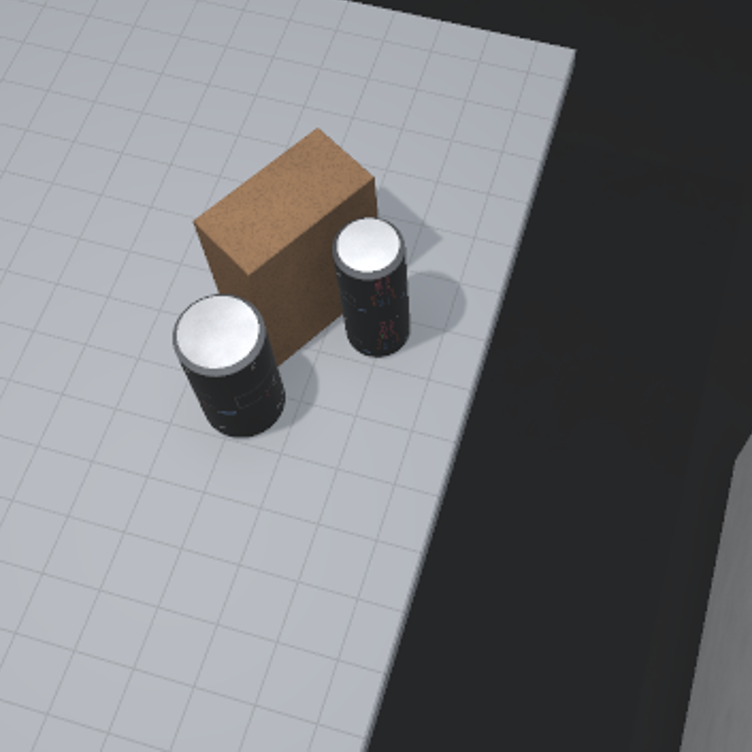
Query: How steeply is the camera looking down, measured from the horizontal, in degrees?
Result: Around 64 degrees
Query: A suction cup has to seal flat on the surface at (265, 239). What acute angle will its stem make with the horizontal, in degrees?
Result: Around 90 degrees
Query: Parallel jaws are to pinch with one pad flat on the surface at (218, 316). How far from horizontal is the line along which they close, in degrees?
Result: Around 90 degrees
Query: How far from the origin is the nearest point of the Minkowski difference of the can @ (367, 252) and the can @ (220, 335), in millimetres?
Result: Around 64 millimeters
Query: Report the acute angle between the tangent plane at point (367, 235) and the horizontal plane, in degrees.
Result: Around 0 degrees
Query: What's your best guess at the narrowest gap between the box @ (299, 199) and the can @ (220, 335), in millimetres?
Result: Around 5 millimeters
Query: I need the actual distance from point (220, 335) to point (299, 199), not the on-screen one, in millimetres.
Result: Around 114 millimeters
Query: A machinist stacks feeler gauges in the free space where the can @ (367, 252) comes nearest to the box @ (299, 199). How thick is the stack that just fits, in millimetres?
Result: Around 6 millimeters
